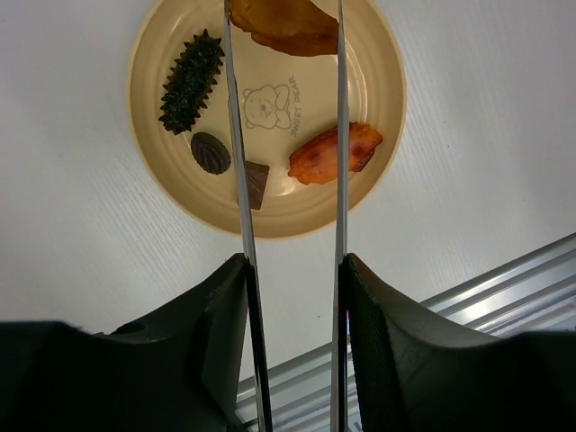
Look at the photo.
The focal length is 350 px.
The depth of the spot at pixel [283, 102] is 0.271 meters.
The distance between the camera and the spot at pixel [280, 25] comes out to 0.199 meters.
When the spot at pixel [486, 306] and the spot at pixel [164, 40] are compared by camera distance, the farther is the spot at pixel [486, 306].
Of the spot at pixel [292, 95] and the spot at pixel [434, 195], the camera is farther from the spot at pixel [434, 195].
The actual distance between the spot at pixel [434, 195] and the spot at pixel [301, 235] is close to 0.126 meters.
The estimated distance from the spot at pixel [283, 102] to the spot at pixel [486, 306] is 0.290 meters.
